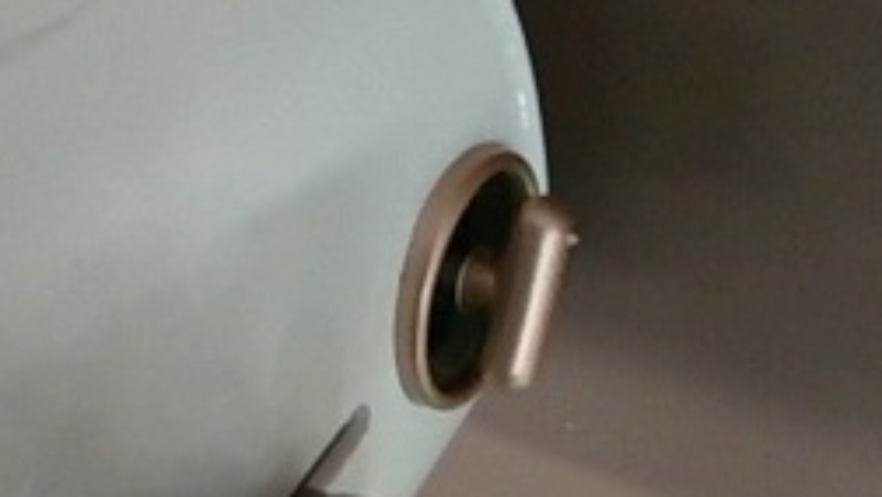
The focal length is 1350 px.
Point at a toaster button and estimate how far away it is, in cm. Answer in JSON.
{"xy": [530, 292], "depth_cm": 19.3}
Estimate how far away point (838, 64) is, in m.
0.192
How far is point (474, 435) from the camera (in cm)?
30.2
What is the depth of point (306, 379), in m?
0.165
